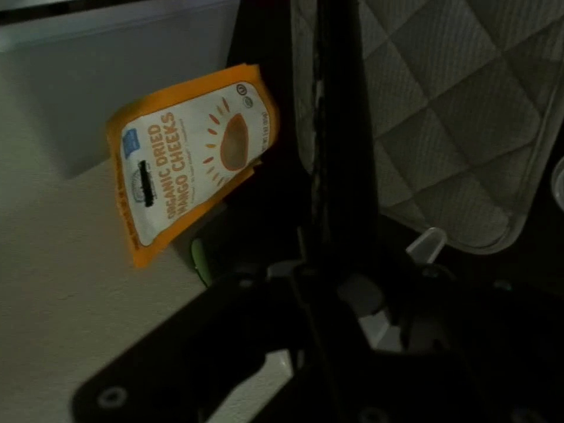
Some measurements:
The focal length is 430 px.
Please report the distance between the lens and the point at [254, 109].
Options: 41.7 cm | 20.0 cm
41.7 cm
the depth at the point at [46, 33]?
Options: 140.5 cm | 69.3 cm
69.3 cm
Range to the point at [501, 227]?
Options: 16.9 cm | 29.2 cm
29.2 cm
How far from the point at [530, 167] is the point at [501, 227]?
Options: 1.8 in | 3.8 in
1.8 in
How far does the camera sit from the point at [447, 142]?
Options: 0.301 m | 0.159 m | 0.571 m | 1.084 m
0.301 m
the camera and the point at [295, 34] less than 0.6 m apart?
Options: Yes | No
Yes
